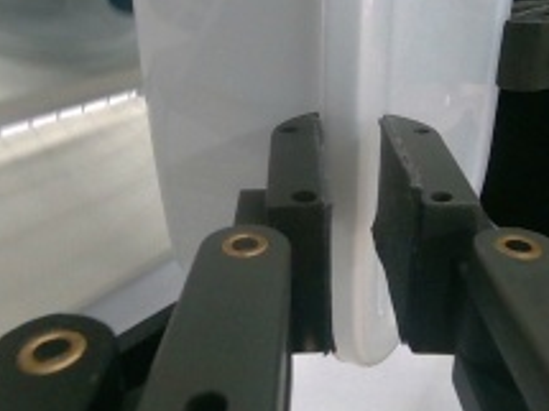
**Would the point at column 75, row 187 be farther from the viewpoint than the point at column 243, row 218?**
yes

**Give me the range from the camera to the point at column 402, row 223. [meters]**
0.089m

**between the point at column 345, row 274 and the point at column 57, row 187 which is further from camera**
the point at column 57, row 187

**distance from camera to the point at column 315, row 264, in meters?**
0.084m

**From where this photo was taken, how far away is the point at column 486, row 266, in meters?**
0.070m

